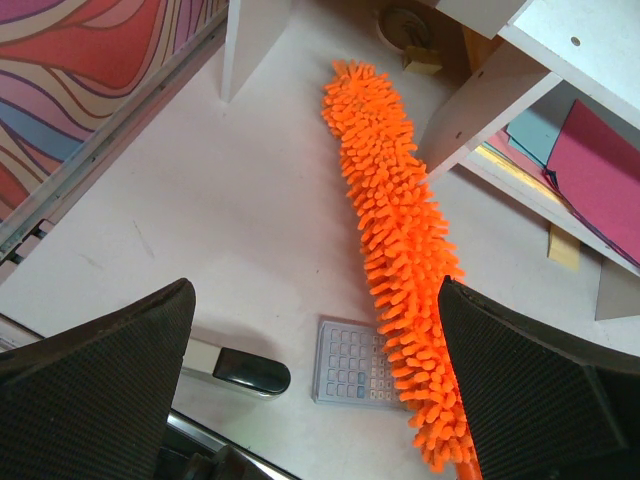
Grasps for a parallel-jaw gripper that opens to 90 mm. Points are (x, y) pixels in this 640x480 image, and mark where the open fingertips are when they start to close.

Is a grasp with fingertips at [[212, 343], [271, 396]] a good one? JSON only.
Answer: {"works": false, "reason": "too_narrow"}

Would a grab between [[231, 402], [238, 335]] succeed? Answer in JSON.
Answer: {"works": true}

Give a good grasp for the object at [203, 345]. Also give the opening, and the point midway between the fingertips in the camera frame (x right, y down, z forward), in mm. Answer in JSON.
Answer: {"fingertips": [[229, 397], [247, 342]], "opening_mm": 50, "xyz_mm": [-74, 118, 356]}

